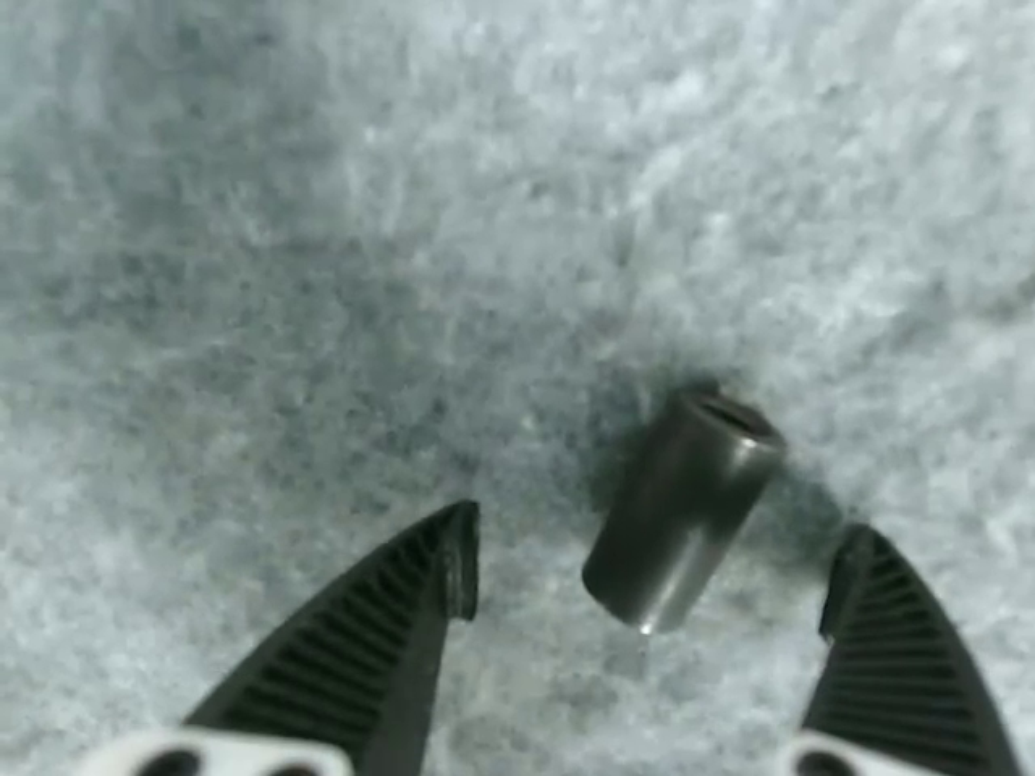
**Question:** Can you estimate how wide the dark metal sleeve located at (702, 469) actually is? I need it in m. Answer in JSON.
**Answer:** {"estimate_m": 0.017}

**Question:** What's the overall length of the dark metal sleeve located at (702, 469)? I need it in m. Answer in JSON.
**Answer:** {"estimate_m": 0.037}

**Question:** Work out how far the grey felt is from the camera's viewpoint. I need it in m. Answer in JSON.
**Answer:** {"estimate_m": 0.117}

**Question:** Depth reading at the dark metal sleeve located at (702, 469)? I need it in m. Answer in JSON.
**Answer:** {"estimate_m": 0.103}

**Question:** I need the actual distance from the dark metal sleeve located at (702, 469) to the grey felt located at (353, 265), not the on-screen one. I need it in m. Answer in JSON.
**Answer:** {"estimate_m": 0.063}

